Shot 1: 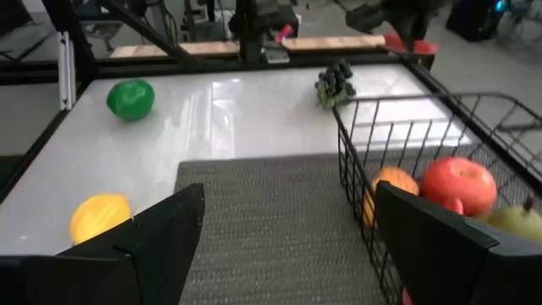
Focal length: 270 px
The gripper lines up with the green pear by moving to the right.
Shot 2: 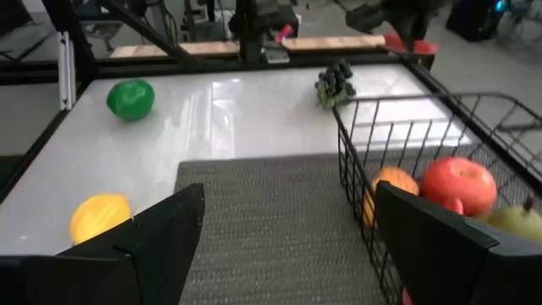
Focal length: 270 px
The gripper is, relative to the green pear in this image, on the left.
